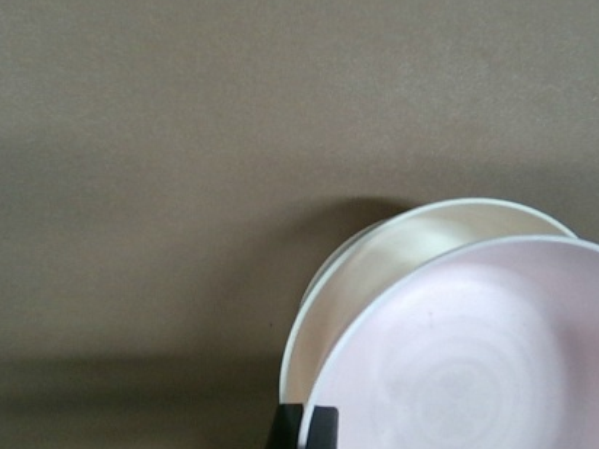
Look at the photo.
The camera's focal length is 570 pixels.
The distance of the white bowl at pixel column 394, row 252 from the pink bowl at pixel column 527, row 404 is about 0.068 metres.
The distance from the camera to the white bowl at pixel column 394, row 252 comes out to 0.191 metres.
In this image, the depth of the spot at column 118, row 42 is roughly 0.189 metres.
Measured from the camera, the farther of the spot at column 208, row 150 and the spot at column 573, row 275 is the spot at column 208, row 150.
